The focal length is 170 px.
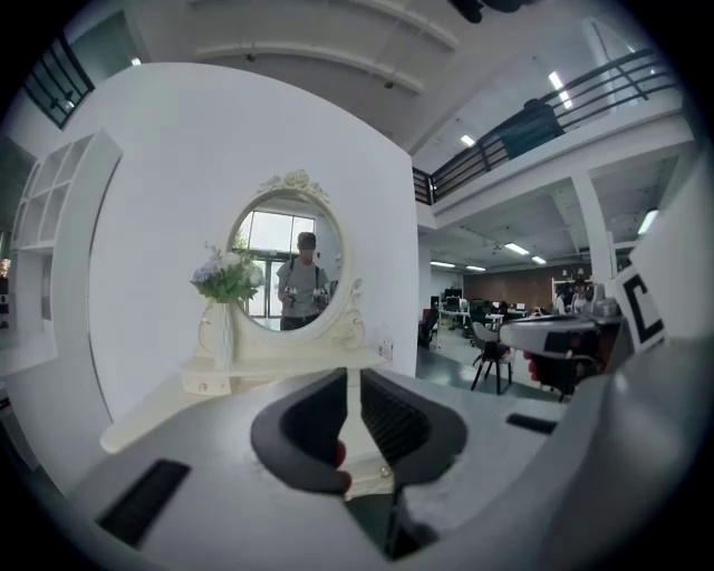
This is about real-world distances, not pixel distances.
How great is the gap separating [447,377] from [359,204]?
98.56 inches

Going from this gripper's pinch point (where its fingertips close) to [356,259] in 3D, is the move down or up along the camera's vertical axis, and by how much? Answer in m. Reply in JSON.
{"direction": "up", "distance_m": 0.167}

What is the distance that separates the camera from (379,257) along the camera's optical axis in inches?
31.98

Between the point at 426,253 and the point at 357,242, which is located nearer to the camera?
the point at 357,242

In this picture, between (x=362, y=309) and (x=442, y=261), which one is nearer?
(x=362, y=309)

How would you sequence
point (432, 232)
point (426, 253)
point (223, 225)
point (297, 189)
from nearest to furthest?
point (223, 225), point (297, 189), point (432, 232), point (426, 253)

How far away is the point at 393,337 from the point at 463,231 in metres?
3.687

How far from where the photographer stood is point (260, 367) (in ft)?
1.880

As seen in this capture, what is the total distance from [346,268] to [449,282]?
509.2 cm

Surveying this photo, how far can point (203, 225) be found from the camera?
52.2 centimetres

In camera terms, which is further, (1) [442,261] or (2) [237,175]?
(1) [442,261]

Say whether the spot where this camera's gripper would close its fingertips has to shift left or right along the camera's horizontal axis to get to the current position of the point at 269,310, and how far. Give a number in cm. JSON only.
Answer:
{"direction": "left", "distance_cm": 36.0}

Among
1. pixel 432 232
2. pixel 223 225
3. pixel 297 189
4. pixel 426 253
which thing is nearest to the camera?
pixel 223 225

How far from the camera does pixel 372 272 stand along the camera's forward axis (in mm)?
791

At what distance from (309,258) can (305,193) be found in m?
0.292

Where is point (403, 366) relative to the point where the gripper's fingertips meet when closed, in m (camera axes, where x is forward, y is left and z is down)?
(0.713, -0.243, 0.385)

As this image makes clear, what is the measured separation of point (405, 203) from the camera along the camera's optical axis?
0.905 meters

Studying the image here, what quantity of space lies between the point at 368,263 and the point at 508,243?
4150 millimetres

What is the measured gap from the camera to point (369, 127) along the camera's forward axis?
2.723ft

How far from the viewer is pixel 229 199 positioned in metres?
0.560

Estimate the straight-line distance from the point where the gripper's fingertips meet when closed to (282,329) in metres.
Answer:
0.644

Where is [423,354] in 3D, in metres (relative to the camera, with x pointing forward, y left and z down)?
(3.121, -1.360, 1.419)

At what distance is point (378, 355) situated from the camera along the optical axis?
74.0 centimetres

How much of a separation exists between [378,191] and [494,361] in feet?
6.703

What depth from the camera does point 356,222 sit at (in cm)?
77.1

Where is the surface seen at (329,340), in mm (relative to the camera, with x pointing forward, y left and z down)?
(705, 114, 247)

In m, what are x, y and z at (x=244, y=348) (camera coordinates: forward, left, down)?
(0.571, 0.438, 0.256)
